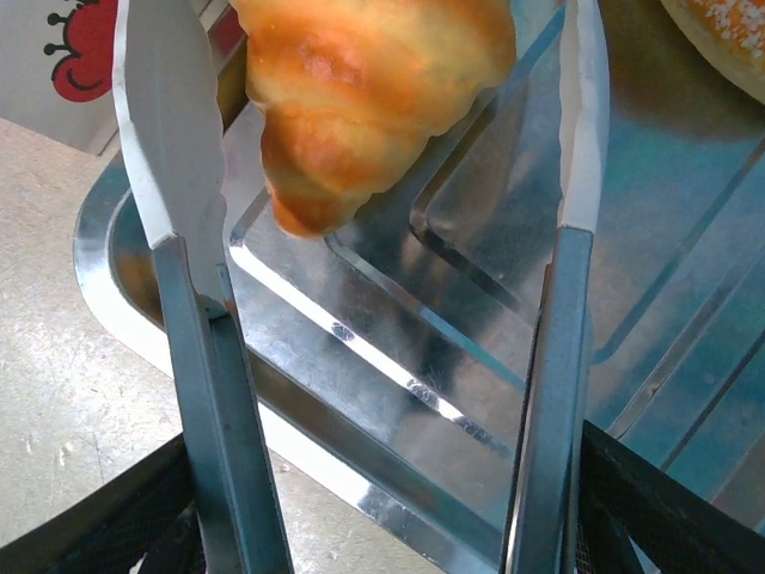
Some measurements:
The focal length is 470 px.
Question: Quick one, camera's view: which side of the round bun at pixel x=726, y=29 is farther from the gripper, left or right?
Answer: right

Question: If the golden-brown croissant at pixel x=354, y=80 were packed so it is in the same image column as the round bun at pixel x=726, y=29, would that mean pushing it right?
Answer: yes

